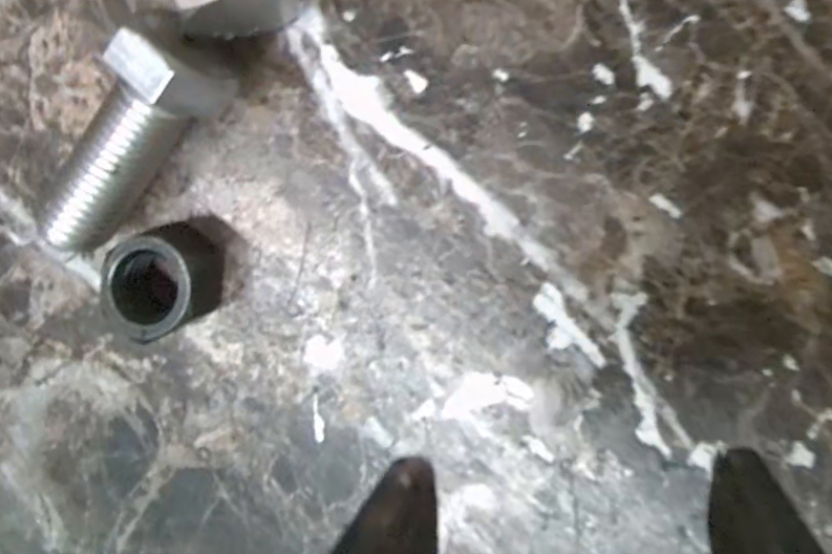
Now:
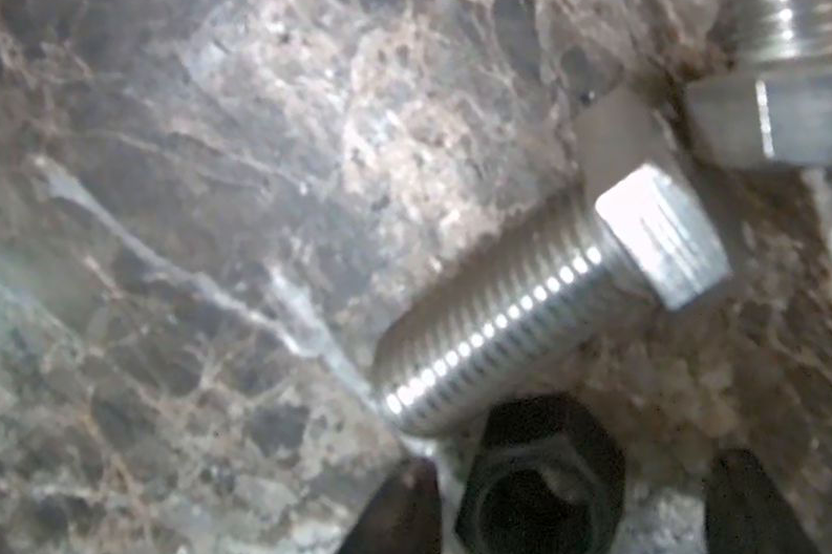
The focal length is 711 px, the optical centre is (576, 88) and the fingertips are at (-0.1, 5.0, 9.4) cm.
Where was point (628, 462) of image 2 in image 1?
[225, 257]
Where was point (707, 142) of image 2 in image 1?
[178, 21]
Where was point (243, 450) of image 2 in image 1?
out of view
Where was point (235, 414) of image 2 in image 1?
out of view
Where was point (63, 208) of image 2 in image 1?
out of view
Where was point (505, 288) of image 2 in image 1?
[94, 142]
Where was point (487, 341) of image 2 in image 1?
[92, 177]
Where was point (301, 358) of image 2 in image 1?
[22, 246]
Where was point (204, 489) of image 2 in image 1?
out of view
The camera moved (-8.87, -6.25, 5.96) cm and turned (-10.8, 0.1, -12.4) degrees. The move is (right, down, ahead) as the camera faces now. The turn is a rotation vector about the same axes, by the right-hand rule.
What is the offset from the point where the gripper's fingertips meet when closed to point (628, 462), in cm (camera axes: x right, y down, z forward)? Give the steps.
Same point in image 1: (225, 257)
Lens distortion: small
Without the rotation = (225, 257) rotated by (10.8, -0.1, 12.4) degrees = (216, 44)
Disparity in y = 44 - 462 = -418 px
Pixels from centre = 44 - 88 = -44 px
Depth = (focal length * move down - pixels from centre * move ahead) / disparity = (711 * (-6.25) - (-44) * 5.96) / (-418) = (-4443.75 - (-262.24)) / (-418) = -4181.51 / (-418) = 10.0 cm
Right of the camera: about 0.7 cm
Down from the camera: about 4.9 cm
Offset = (right, down, depth) - fingertips = (0.7, 4.9, 10.0) - (-0.1, 5.0, 9.4) = (0.8, -0.1, 0.6) cm
Would closing now pinch that exact spot? maybe
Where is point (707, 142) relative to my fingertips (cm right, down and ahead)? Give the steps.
Same point in image 1: (178, 21)
Lens distortion: small
Without the rotation = (178, 21) rotated by (10.8, -0.1, 12.4) degrees = (197, -207)
Disparity in x = 197 - 707 = -510 px
Pixels from centre = 197 - 576 = -379 px
Depth = (focal length * move right - pixels from centre * move ahead) / disparity = (711 * (-8.87) - (-379) * 5.96) / (-510) = (-6306.57 - (-2258.84)) / (-510) = -4047.73 / (-510) = 7.9 cm
Right of the camera = (x - centre x) * depth / focal length = (707 - 576) * 7.9 / 711 = 1.5 cm
Down from the camera = (y - centre y) * depth / focal length = (142 - 88) * 7.9 / 711 = 0.6 cm
Offset = (right, down, depth) - fingertips = (1.5, 0.6, 7.9) - (-0.1, 5.0, 9.4) = (1.6, -4.4, -1.5) cm
Would closing now pinch that exact spot? no
